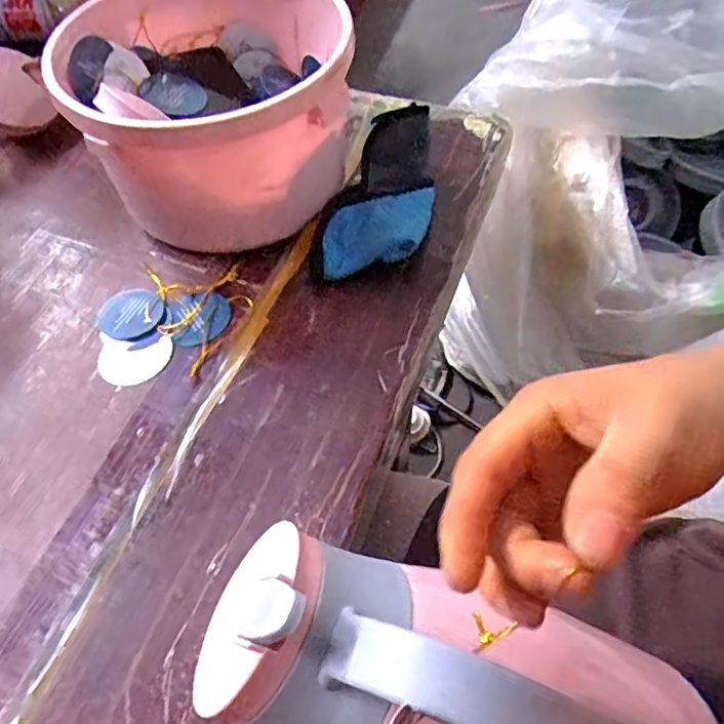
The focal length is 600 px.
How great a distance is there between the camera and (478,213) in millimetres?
533

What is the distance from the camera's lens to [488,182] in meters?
0.545

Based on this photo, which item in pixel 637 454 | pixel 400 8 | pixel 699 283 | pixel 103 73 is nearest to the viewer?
pixel 637 454

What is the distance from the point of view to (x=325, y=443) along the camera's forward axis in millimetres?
403

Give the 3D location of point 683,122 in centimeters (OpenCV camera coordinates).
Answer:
(31.4, -23.4, 58.9)

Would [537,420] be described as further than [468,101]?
No

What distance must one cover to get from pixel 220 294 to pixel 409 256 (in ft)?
0.499

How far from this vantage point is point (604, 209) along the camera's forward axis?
22.64 inches

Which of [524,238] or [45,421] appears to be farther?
[524,238]

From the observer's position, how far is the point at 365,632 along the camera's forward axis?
0.760ft

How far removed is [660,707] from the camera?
1.063 feet

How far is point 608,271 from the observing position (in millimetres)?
598

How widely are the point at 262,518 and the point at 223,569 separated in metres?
0.037

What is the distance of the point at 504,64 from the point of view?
617 mm

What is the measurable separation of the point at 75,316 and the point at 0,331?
57mm

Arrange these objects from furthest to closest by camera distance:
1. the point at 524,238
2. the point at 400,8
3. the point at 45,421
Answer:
the point at 400,8 → the point at 524,238 → the point at 45,421

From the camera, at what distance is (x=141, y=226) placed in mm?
510

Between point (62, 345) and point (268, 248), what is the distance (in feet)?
0.580

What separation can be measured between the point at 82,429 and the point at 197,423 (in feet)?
0.261

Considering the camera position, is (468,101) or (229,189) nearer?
(229,189)

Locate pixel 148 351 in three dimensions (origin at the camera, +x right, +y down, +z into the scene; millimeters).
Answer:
(-159, -8, 447)

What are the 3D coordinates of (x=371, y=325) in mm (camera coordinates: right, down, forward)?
(7, -27, 454)

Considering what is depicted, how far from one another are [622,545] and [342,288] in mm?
333
